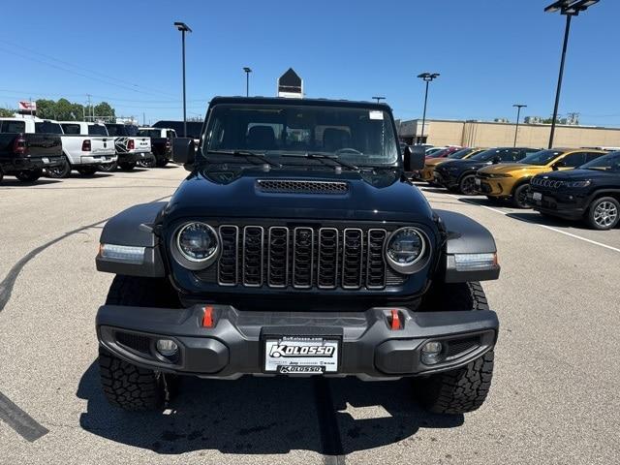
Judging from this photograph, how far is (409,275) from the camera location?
8.23 feet

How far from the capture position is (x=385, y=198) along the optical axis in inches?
103

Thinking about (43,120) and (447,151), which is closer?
(43,120)

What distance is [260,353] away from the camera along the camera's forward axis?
7.35 ft

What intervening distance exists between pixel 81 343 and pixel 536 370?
11.1ft

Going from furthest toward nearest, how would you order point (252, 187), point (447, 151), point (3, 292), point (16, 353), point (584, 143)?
point (584, 143), point (447, 151), point (3, 292), point (16, 353), point (252, 187)

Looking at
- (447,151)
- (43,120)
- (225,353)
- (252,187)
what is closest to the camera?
(225,353)

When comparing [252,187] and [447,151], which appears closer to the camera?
[252,187]

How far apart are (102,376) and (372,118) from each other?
257 centimetres

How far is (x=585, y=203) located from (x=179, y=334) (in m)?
9.61

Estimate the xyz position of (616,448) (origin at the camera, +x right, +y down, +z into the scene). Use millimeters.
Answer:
(1661, 1168, 2670)

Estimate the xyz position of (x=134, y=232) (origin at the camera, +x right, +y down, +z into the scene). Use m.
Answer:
(-0.94, 0.00, 2.63)

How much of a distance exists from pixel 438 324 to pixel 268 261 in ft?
2.85

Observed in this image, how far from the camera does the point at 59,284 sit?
5.21 meters

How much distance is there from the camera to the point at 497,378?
3434 millimetres

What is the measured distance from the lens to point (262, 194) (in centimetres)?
254

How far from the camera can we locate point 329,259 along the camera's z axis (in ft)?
8.02

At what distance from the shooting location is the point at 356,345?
224 centimetres

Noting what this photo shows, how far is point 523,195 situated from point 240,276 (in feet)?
38.5

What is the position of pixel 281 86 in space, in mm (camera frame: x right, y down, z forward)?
(-1101, -5617, 18984)

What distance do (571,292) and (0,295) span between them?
5985mm

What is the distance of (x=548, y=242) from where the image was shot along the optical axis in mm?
8336

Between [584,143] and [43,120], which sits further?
[584,143]
